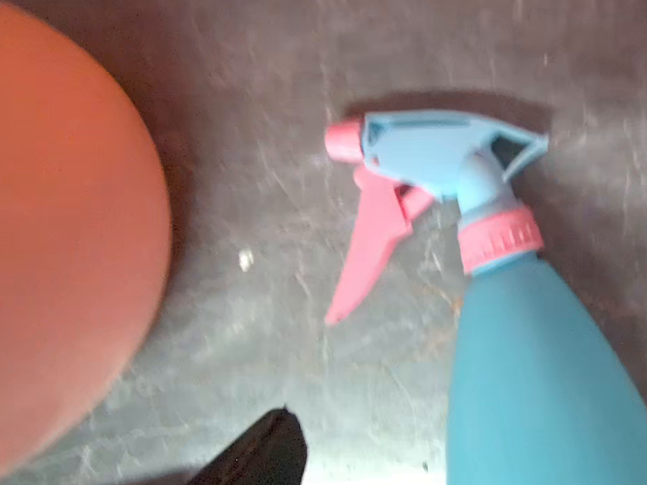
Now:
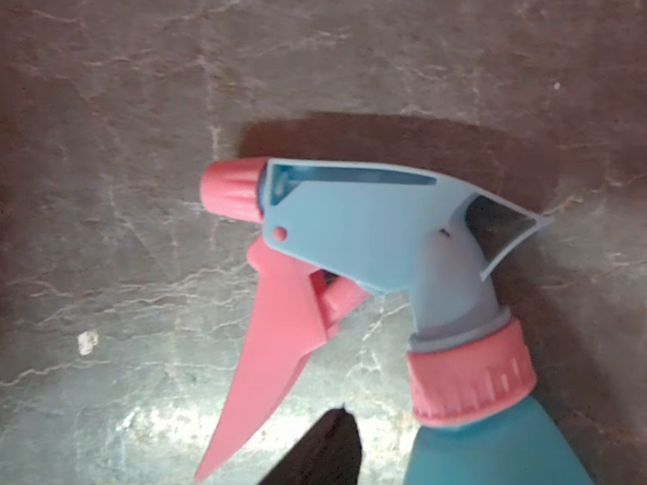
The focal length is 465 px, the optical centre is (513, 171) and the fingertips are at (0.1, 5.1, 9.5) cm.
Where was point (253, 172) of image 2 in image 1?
[356, 123]
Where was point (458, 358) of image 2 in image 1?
[489, 223]
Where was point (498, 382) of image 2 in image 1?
[517, 235]
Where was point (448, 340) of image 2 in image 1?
[482, 214]
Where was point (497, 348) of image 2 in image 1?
[515, 217]
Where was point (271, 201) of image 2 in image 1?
[368, 142]
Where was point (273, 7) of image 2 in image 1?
[364, 29]
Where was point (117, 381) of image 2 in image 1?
[263, 286]
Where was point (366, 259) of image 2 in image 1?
[428, 171]
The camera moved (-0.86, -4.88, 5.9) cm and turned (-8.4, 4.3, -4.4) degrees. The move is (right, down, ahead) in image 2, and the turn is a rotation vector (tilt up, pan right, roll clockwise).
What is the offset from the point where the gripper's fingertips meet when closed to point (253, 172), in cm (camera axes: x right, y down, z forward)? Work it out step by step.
Match in image 1: (356, 123)
Lens distortion: small
Corrected for the turn = (356, 123) rotated by (8.4, -4.3, 4.4) degrees = (318, 36)
Parallax in y = 36 - 172 = -136 px
Pixels from centre = 36 - 171 = -135 px
Depth = (focal length * move down - pixels from centre * move ahead) / parallax = (465 * (-4.88) - (-135) * 5.9) / (-136) = (-2269.2 - (-796.5)) / (-136) = -1472.7 / (-136) = 10.8 cm
Right of the camera = (x - centre x) * depth / focal length = (253 - 513) * 10.8 / 465 = -6.0 cm
Down from the camera = (y - centre y) * depth / focal length = (172 - 171) * 10.8 / 465 = 0.0 cm
Offset = (right, down, depth) - fingertips = (-6.0, 0.0, 10.8) - (0.1, 5.1, 9.5) = (-6.1, -5.1, 1.3) cm
Between the fingers? no
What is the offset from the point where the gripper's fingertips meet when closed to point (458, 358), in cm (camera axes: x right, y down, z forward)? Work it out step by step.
Match in image 1: (489, 223)
Lens distortion: small
Corrected for the turn = (489, 223) rotated by (8.4, -4.3, 4.4) degrees = (453, 151)
Parallax in y = 151 - 358 = -207 px
Pixels from centre = 151 - 171 = -20 px
Depth = (focal length * move down - pixels from centre * move ahead) / parallax = (465 * (-4.88) - (-20) * 5.9) / (-207) = (-2269.2 - (-118)) / (-207) = -2151.2 / (-207) = 10.4 cm
Right of the camera ≈ -1.2 cm
Down from the camera ≈ 3.9 cm
Offset = (right, down, depth) - fingertips = (-1.2, 3.9, 10.4) - (0.1, 5.1, 9.5) = (-1.3, -1.2, 0.9) cm
Between the fingers? maybe
